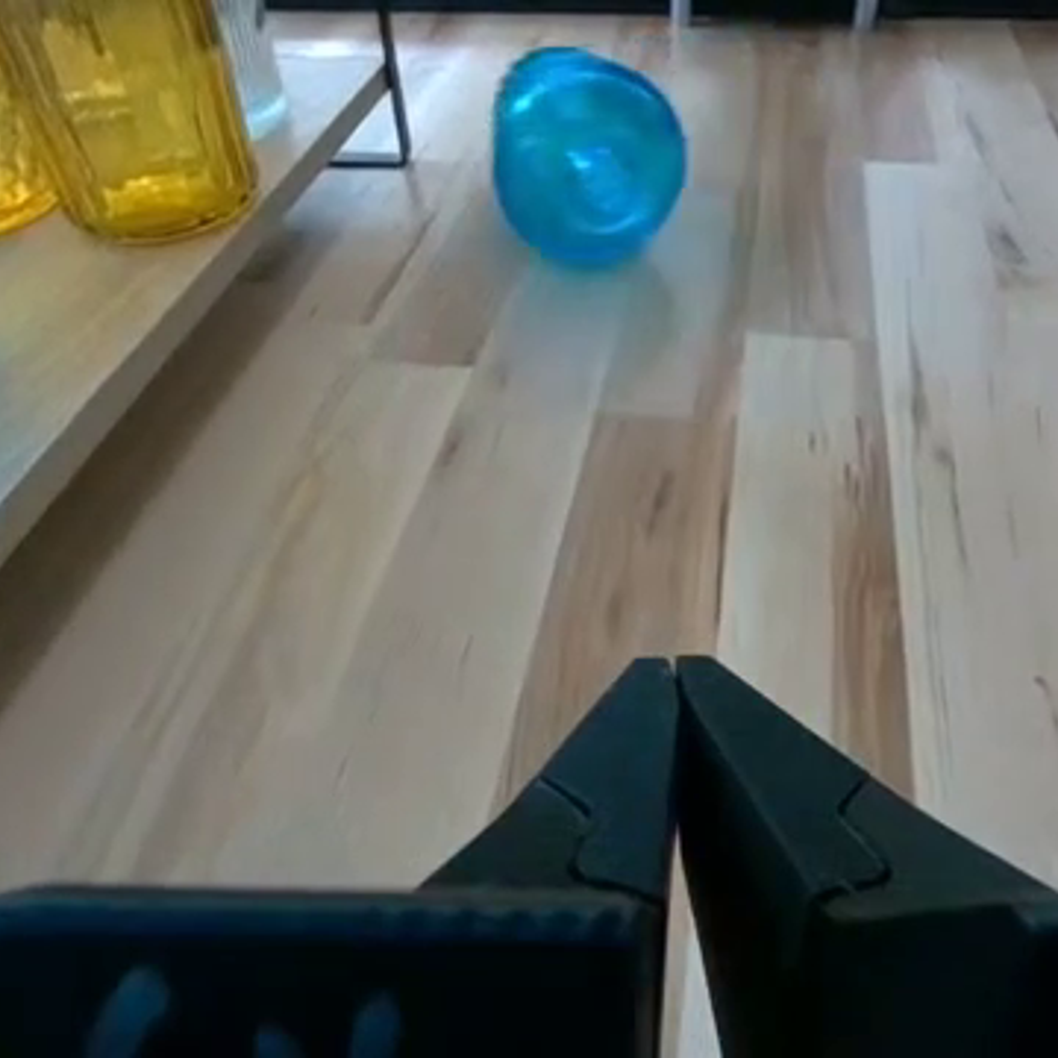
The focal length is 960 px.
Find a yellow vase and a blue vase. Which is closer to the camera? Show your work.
Yellow vase: pixel (113, 60), depth ~ 26.7 cm
Blue vase: pixel (592, 136), depth ~ 32.5 cm
Depths: 26.7 < 32.5
Answer: yellow vase
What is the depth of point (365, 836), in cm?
19.8
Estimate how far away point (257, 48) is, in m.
0.350
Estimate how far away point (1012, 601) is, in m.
0.237
